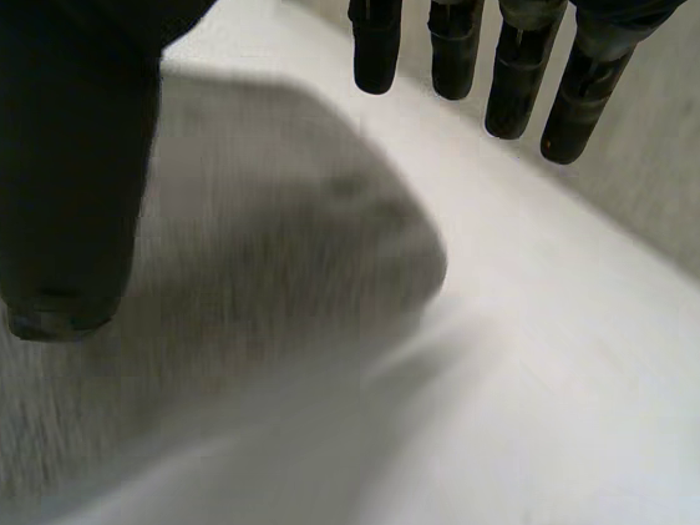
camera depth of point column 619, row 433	26 centimeters.
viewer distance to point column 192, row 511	14 centimeters.
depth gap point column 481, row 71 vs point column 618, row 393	40 centimeters.
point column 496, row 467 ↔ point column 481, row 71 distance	62 centimeters.
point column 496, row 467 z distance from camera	20 centimeters.
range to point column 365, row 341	23 centimeters.
